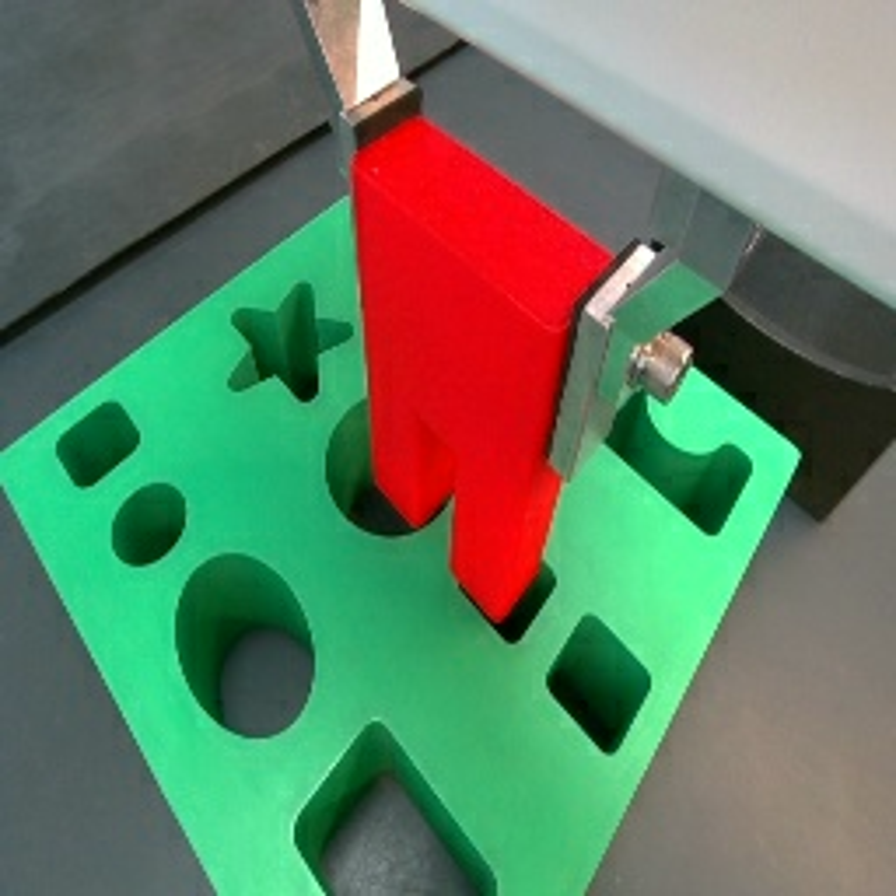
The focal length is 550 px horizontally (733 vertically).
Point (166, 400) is 4.6 cm above the tabletop.
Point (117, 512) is 4.7 cm above the tabletop.
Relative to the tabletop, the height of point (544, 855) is 5.0 cm.
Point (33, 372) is 0.0 cm above the tabletop.
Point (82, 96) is 5.3 cm above the tabletop.
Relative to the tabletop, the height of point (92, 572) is 4.8 cm.
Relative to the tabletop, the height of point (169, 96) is 4.2 cm.
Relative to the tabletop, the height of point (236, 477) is 4.7 cm.
